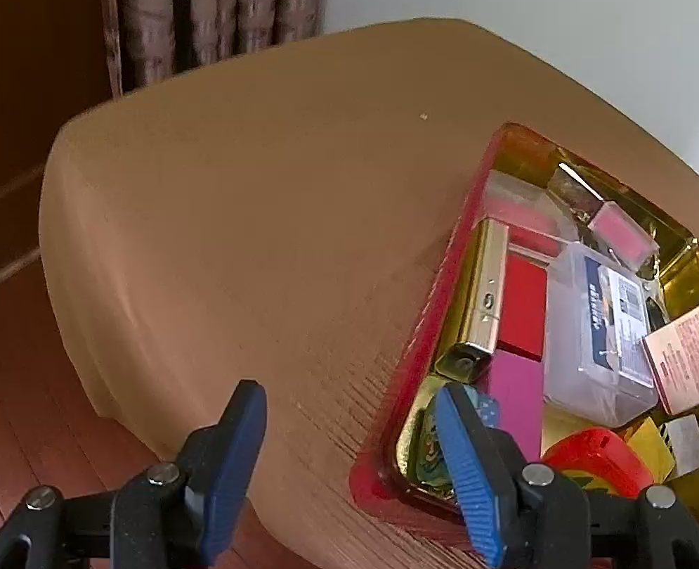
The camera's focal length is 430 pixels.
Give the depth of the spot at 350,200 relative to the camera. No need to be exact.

I'd estimate 26 cm.

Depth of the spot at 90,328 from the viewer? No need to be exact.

34 cm or so.

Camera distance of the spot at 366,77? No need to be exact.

The spot at 366,77 sits about 36 cm away.

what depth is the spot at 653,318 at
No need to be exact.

That's 21 cm.

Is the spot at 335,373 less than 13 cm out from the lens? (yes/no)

no

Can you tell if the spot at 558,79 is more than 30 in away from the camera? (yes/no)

no

